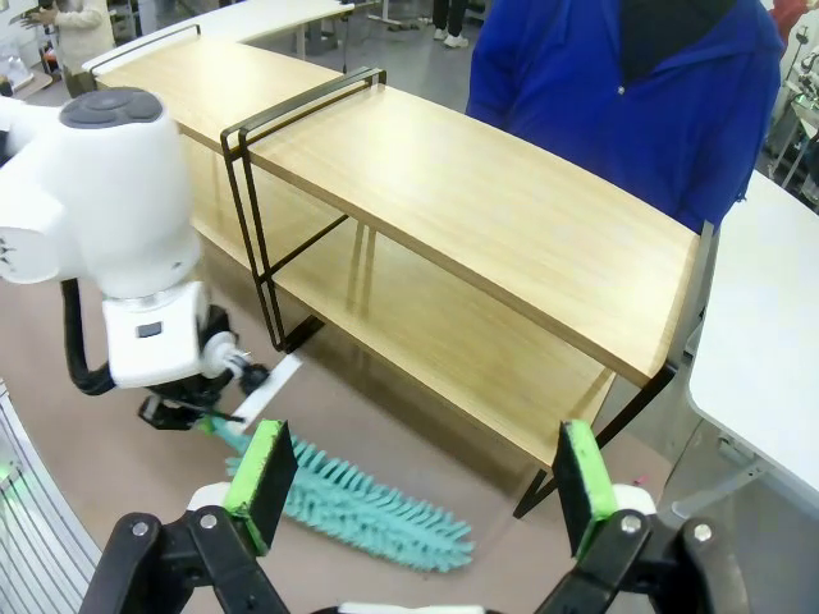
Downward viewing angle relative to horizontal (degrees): 51
